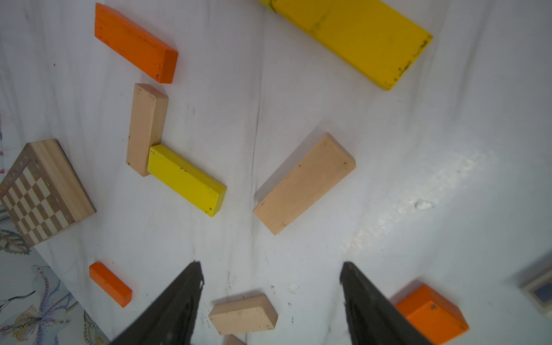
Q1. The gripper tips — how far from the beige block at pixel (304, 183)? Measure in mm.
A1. 71 mm.

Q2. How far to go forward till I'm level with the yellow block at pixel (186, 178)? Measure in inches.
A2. About 4.1 in, forward only.

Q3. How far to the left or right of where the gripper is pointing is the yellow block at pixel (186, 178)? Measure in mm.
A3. Approximately 85 mm to the left.

